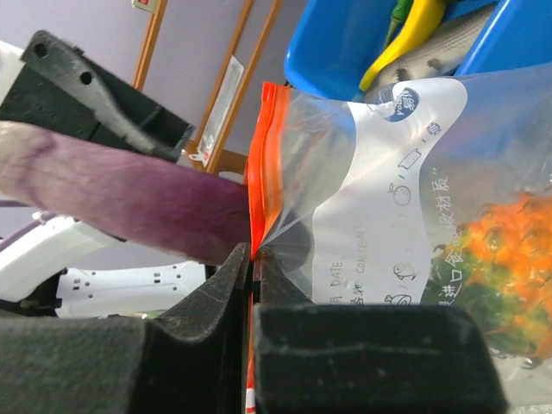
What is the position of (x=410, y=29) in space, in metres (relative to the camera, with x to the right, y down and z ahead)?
(0.157, -0.207, 0.435)

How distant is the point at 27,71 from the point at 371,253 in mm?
214

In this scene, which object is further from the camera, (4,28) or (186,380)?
(4,28)

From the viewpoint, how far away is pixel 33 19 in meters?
0.58

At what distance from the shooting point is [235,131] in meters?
0.72

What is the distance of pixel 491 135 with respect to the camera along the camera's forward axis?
16.8 cm

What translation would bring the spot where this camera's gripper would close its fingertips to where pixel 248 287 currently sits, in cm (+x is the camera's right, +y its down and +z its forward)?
(0.0, 0.6, -3.9)

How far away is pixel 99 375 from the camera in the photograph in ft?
0.10

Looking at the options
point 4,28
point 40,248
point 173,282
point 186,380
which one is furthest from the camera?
point 4,28

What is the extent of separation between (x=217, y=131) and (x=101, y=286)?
0.943 ft

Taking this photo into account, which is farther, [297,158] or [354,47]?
[354,47]

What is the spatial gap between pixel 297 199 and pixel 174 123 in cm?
12.9

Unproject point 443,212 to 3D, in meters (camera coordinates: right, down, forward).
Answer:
(0.070, 0.002, 0.156)

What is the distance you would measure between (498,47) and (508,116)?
0.11 m

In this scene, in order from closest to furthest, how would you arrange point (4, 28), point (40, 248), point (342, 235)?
point (342, 235)
point (40, 248)
point (4, 28)

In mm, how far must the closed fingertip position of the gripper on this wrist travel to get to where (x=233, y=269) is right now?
32

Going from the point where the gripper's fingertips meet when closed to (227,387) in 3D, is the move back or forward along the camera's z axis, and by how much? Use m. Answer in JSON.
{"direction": "back", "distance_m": 0.084}

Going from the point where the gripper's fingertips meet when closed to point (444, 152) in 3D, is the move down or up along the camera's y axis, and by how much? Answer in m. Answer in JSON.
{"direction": "up", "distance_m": 0.041}

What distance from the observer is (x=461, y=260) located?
152 mm

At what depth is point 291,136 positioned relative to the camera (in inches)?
5.88

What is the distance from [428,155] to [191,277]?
422mm

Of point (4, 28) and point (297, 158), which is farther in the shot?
point (4, 28)

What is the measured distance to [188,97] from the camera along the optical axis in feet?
2.26

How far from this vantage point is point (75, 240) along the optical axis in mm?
381

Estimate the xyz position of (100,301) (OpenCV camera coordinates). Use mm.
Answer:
(-231, 124, 486)

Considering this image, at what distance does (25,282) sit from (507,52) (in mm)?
511

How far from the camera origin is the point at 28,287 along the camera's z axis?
16.67 inches
